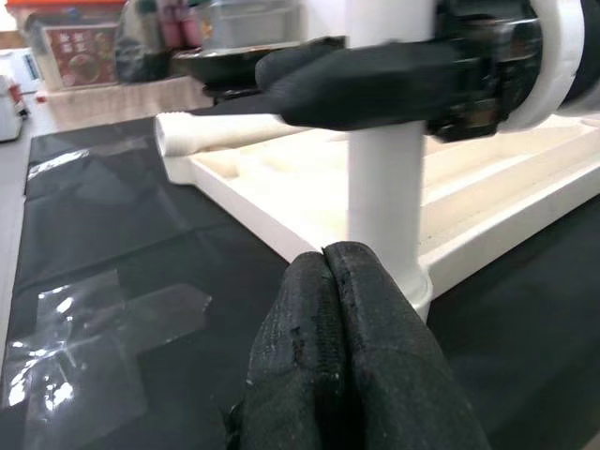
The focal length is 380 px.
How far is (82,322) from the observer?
25.2 centimetres

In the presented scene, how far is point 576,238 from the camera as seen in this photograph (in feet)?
1.030

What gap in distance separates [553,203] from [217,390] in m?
0.290

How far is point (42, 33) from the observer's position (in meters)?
1.143

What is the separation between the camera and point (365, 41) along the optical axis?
0.465 feet

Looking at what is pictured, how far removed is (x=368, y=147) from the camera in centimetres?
16.1

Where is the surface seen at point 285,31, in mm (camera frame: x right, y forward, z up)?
(-59, 1163, 591)

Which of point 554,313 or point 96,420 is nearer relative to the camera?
point 96,420

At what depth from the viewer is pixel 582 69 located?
0.145m

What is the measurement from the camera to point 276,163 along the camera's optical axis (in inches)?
16.62

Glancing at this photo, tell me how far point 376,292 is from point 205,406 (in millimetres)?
159

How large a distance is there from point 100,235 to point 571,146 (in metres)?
0.455

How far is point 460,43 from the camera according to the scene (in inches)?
5.27

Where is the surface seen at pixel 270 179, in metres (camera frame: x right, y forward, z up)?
(-0.035, 0.389, 0.045)

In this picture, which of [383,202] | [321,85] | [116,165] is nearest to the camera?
[321,85]

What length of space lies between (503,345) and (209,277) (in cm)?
20.2

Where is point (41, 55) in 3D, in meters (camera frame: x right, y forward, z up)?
(-0.829, 1.191, 0.530)

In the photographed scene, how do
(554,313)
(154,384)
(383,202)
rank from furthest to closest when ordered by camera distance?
(554,313) > (154,384) > (383,202)

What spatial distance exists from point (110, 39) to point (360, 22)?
1369 millimetres

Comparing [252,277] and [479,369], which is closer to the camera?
[479,369]

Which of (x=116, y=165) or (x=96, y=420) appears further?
(x=116, y=165)

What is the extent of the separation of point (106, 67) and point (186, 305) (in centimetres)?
127.7

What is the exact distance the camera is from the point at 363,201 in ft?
0.596
